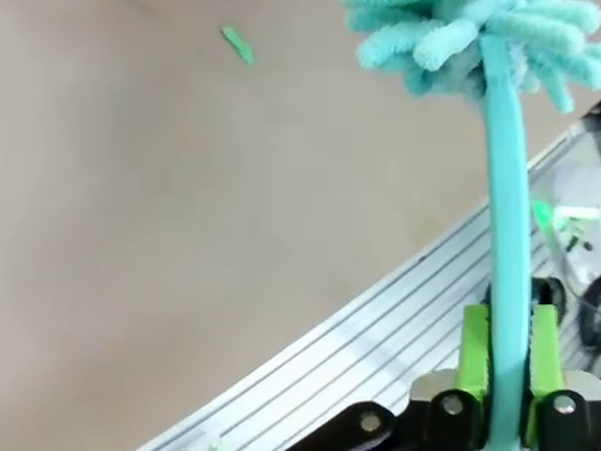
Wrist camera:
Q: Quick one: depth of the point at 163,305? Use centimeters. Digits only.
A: 38.2
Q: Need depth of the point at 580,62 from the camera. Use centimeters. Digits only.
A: 13.3
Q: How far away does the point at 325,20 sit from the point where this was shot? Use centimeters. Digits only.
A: 45.6
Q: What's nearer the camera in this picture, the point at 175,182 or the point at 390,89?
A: point at 175,182
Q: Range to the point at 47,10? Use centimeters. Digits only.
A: 33.7
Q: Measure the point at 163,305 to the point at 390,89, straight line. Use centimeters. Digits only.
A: 29.4
